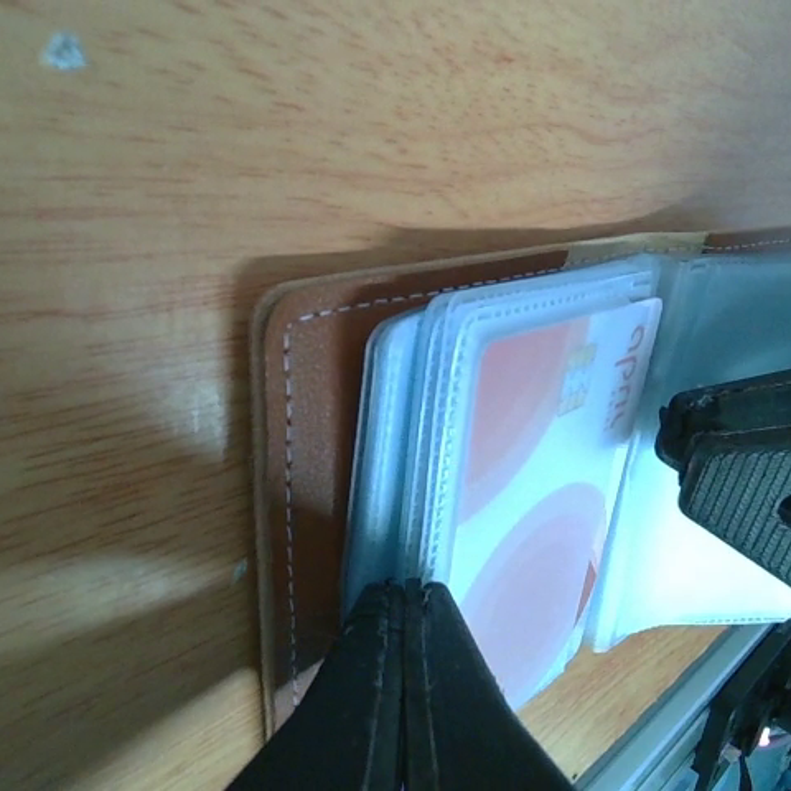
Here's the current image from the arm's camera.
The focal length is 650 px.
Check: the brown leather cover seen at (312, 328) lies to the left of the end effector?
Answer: Yes
